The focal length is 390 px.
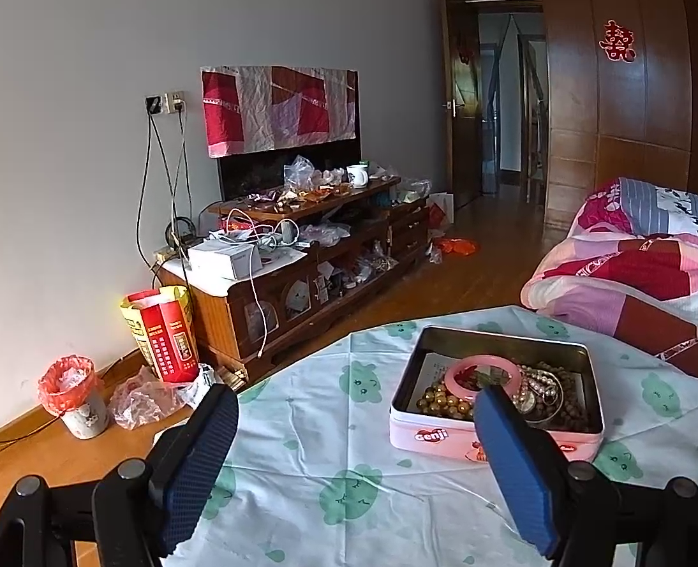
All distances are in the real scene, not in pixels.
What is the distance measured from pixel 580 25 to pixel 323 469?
327.3 centimetres

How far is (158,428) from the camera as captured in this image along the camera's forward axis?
1123mm

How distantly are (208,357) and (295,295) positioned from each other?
0.42m

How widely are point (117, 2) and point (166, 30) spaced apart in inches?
10.00

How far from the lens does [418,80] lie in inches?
104.92

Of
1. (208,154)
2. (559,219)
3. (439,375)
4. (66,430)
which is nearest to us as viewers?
(439,375)

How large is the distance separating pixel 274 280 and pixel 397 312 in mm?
673

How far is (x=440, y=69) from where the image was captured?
2907 millimetres

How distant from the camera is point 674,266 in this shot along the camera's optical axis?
0.68m

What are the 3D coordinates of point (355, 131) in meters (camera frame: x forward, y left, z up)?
(1.987, -0.031, 0.809)

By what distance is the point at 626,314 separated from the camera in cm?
56.5

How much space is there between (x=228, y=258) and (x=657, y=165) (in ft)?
9.66

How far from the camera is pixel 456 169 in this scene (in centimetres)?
327.2

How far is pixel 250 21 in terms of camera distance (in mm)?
1484

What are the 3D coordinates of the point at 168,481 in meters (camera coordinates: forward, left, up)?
(0.068, 0.038, -0.041)

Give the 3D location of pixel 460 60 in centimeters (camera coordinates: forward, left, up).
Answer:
(298.1, -97.8, 197.5)

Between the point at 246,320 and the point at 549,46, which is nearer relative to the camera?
the point at 246,320

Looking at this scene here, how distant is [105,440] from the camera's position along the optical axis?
1.07 m

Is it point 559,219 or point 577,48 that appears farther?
point 559,219

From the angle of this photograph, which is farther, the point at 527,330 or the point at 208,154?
the point at 208,154

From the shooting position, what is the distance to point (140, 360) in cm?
138.8

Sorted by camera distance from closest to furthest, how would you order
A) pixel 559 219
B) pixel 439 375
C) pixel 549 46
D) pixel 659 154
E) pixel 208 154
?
pixel 439 375 < pixel 208 154 < pixel 659 154 < pixel 549 46 < pixel 559 219

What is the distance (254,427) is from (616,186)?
190.4cm
